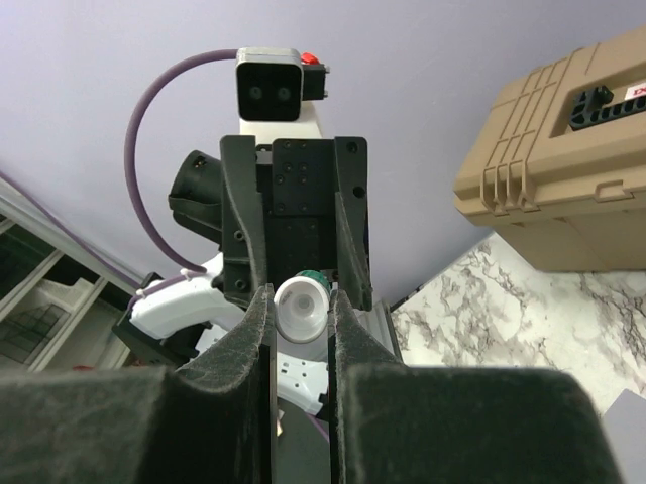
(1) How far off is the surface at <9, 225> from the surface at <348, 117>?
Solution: 100.0 in
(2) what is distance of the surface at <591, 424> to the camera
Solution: 1.2 in
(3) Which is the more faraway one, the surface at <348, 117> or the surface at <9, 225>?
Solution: the surface at <9, 225>
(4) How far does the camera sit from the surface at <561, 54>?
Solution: 24.8 in
